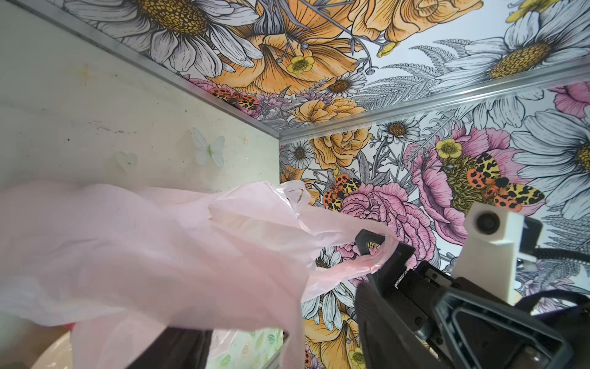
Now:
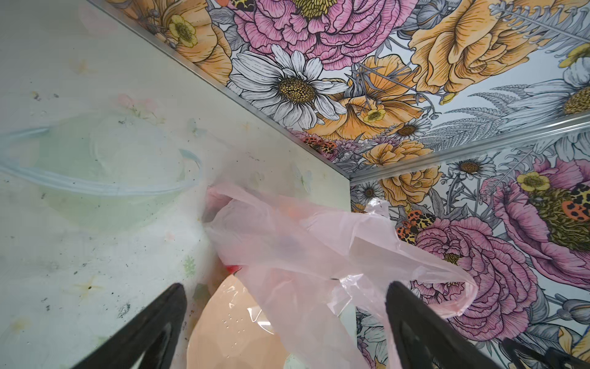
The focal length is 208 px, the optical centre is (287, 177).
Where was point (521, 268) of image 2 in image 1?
[425, 231]
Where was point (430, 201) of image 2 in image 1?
[358, 165]
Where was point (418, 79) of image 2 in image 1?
[354, 16]
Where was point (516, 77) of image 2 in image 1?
[462, 29]
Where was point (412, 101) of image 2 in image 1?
[346, 49]
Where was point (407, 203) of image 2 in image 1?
[336, 166]
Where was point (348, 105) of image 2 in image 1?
[262, 47]
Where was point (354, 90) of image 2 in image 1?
[268, 23]
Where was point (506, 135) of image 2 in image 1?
[435, 97]
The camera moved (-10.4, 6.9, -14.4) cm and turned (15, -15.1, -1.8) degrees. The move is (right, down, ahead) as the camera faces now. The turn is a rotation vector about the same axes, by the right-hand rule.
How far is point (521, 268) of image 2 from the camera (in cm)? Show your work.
In image 1: (425, 231)
Lens distortion: small
Corrected for the turn = (425, 231) rotated by (-15, 15.1, 1.8) degrees = (550, 330)
Disparity in y = 330 - 268 = 62 px
Pixels from centre = 330 - 177 = 153 px
Depth = (focal length · move down - pixels from centre · move ahead) / disparity = (208 · 6.9 - 153 · (-14.4)) / 62 = (1435.2 - (-2203.2)) / 62 = 3638.4 / 62 = 58.7 cm
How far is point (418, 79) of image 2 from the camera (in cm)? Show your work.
In image 1: (354, 16)
Lens distortion: small, but non-square pixels can throw off triangulation
Depth by eye ≈ 51.6 cm
